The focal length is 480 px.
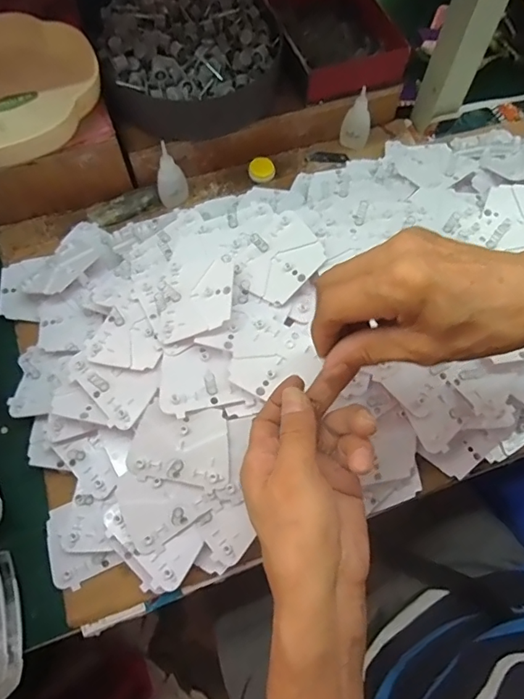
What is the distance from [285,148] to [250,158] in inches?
1.84

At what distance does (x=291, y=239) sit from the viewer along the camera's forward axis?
0.422 metres

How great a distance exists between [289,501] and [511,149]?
1.635 ft

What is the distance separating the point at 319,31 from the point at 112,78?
0.837 ft

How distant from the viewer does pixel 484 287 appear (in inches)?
9.67

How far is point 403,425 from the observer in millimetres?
410

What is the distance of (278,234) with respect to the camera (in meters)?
0.427

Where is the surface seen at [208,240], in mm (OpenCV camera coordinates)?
(-50, -103, 448)

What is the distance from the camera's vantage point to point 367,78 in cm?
55.6

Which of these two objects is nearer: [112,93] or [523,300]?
[523,300]

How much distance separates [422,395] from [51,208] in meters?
0.461

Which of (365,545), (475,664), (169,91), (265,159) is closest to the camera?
(365,545)

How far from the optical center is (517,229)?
0.450m

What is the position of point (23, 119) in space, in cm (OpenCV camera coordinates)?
(-24.8, -23.9, 49.5)

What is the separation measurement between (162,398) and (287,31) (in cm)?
46.9

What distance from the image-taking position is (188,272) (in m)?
0.422

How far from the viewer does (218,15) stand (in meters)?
0.544

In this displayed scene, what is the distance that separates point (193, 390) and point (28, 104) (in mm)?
377

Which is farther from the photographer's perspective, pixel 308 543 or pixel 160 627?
pixel 160 627

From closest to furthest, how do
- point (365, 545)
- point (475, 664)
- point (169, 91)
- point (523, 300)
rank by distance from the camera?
point (523, 300) < point (365, 545) < point (475, 664) < point (169, 91)

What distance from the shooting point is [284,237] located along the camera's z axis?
1.392 ft

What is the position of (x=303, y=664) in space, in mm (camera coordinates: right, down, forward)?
(22, 168, 257)
